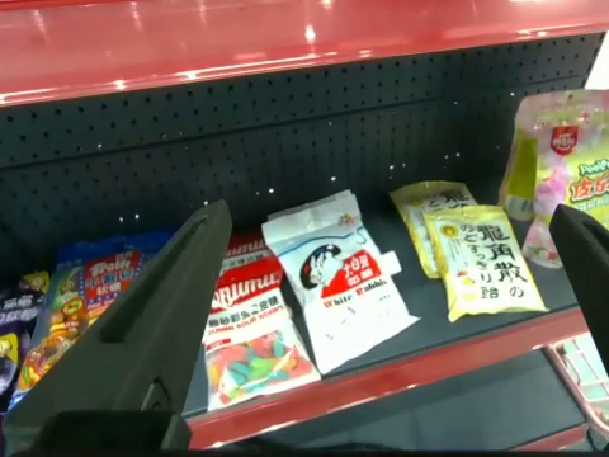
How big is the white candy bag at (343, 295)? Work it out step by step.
Real span: about 21.4 cm
Edges: (300, 211), (370, 348)
Span in the image = sqrt((370 - 300)^2 + (348 - 211)^2) = 154 px
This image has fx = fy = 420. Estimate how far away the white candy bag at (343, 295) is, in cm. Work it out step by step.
Distance = focal length * real span / span in the image = 420 * 21.4 / 154 = 58.4 cm
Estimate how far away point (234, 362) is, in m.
0.487
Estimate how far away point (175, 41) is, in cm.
18.9
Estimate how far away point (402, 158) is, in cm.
67.3
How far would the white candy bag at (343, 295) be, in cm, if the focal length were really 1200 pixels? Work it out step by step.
Distance = focal length * real span / span in the image = 1200 * 21.4 / 154 = 166.8 cm
